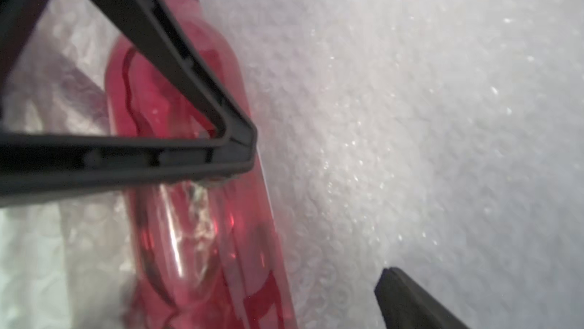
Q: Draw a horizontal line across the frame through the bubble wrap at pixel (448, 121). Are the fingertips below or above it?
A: below
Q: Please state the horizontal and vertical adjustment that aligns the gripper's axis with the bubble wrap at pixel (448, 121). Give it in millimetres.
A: right: 90 mm and up: 44 mm
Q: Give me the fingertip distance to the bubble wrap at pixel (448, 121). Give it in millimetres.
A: roughly 112 mm
